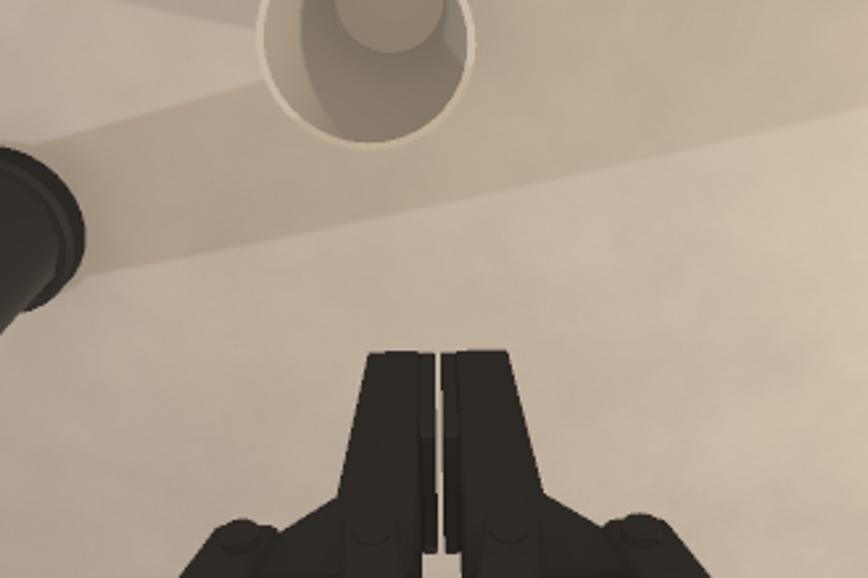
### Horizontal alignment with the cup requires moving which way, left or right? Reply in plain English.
Left.

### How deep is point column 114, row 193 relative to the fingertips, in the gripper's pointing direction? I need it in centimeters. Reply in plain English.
Approximately 35.9cm.

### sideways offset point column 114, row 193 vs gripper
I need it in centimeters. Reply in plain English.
16.7cm to the left to line up with point column 114, row 193.

